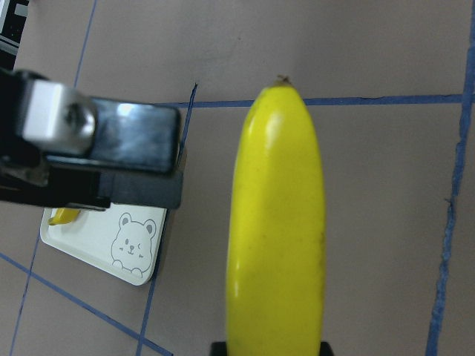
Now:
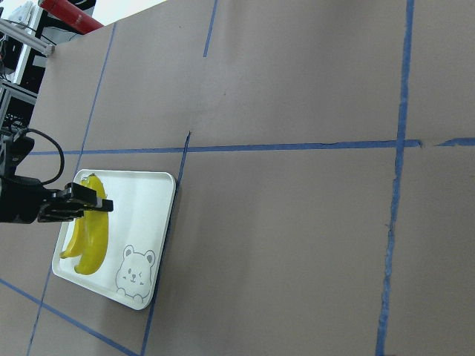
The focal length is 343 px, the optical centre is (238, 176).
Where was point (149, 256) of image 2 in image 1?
[149, 226]
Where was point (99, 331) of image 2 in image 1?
[94, 305]
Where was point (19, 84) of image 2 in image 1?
[2, 34]
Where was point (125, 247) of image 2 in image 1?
[121, 215]
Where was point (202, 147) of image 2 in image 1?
[211, 102]
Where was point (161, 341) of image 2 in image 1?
[164, 321]
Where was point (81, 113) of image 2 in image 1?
[68, 63]
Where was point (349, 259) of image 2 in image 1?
[395, 238]
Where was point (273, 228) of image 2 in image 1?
hidden
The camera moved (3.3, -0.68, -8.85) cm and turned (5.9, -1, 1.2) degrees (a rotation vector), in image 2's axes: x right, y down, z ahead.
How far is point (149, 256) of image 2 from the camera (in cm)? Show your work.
Match in image 1: (149, 226)
Lens distortion: small
Without the rotation = (149, 226) rotated by (-5.9, 1, -1.2) degrees = (155, 264)
Disparity in y = 264 - 256 = 8 px, too small to triangulate
Estimated depth ≈ 67.1 cm
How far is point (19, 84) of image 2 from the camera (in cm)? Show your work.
Match in image 1: (2, 34)
Lens distortion: small
Without the rotation = (2, 34) rotated by (-5.9, 1, -1.2) degrees = (16, 80)
Disparity in y = 80 - 84 = -4 px, too small to triangulate
Estimated depth ≈ 174.1 cm
